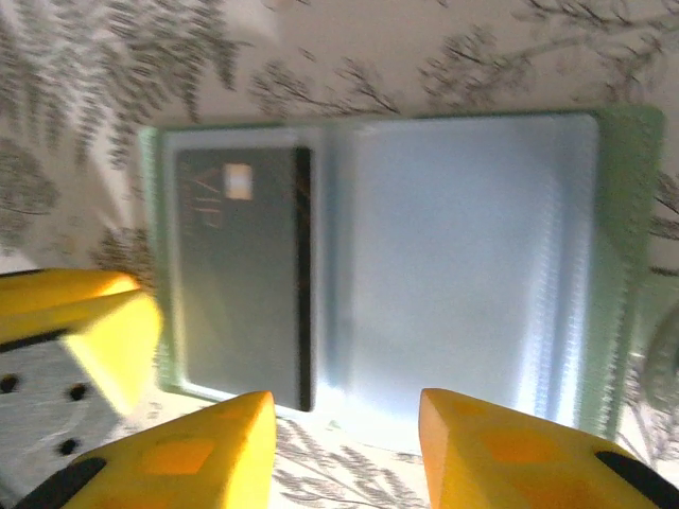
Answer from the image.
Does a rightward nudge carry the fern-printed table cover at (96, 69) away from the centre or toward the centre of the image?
toward the centre
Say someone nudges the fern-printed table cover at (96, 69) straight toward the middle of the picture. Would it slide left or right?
right
